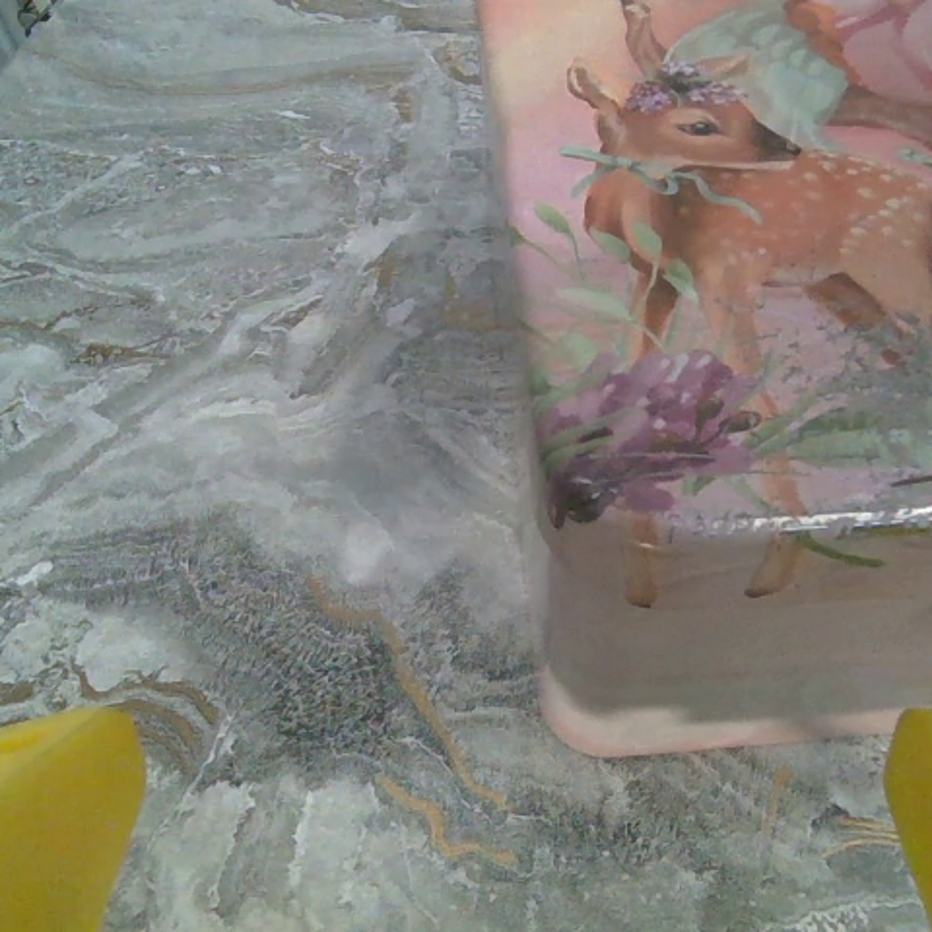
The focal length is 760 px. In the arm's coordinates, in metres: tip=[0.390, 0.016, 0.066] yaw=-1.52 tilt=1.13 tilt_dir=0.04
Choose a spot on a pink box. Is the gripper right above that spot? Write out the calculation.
Pink box: at (822, 325)
Spot straight below the gripper: (496, 841)
Offset right in the picture ~ 0.036 m
Offset up in the picture ~ 0.037 m
Picture right, in the arm's axes = (cos(yaw), sin(yaw)) = (cos(-1.52), sin(-1.52)) = (0.051, -0.999)
Picture up, in the arm's axes = (-sin(yaw), cos(yaw)) = (0.999, 0.051)
Move = offset right * picture right + offset up * picture up = 0.036 * (0.051, -0.999) + 0.037 * (0.999, 0.051) = (0.039, -0.034) m
Target = tip + move = (0.390, 0.016) + (0.039, -0.034) = (0.429, -0.018) m
Length of the move = sqrt(0.039**2 + (-0.034)**2) = 0.052 m
Lined up (within 0.02 m)? 0.052 >= 0.02, so no
